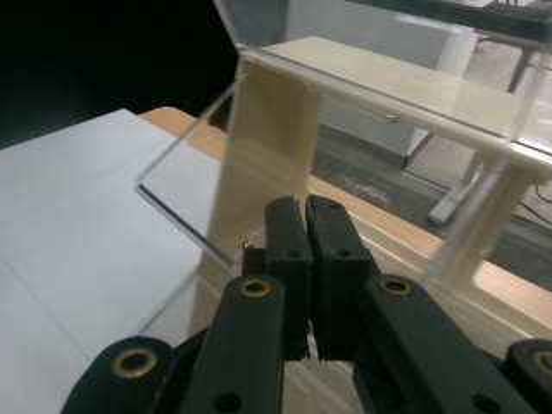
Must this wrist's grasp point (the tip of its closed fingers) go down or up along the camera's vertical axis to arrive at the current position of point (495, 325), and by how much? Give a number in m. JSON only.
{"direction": "down", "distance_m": 0.065}

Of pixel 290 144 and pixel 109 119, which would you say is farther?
pixel 109 119

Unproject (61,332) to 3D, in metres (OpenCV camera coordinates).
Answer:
(-0.194, 0.113, 0.333)

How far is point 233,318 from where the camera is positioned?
6.2 centimetres

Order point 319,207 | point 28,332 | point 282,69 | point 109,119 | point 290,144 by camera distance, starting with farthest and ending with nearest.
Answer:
point 109,119
point 28,332
point 290,144
point 282,69
point 319,207

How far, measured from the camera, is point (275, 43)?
196 millimetres

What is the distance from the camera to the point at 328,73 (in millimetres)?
179

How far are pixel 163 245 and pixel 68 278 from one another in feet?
0.33

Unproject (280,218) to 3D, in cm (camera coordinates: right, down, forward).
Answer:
(0.1, 0.3, 9.5)

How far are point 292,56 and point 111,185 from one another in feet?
1.27

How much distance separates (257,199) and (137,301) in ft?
0.62

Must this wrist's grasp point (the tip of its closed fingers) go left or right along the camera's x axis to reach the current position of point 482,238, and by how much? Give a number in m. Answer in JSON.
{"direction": "right", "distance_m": 0.110}

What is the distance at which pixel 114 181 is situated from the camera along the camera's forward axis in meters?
0.50

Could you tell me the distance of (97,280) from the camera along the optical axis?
1.245ft

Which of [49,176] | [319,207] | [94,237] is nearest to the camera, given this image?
[319,207]

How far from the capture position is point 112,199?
477 millimetres

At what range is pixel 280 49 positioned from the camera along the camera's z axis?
7.63 inches

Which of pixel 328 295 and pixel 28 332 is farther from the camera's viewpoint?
pixel 28 332

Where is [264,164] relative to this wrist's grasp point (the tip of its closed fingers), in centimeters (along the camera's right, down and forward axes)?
(-1.4, -3.4, 13.7)

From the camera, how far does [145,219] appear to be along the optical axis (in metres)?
0.45

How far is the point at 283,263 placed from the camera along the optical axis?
0.08 metres

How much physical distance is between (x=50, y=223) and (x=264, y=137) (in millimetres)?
332

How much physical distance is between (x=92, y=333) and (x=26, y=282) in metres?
0.10

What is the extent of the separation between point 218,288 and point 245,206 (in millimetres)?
59

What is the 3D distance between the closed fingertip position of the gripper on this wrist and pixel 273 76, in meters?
0.13

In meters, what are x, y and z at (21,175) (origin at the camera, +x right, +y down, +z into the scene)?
(-0.344, -0.043, 0.496)

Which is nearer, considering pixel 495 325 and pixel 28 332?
pixel 495 325
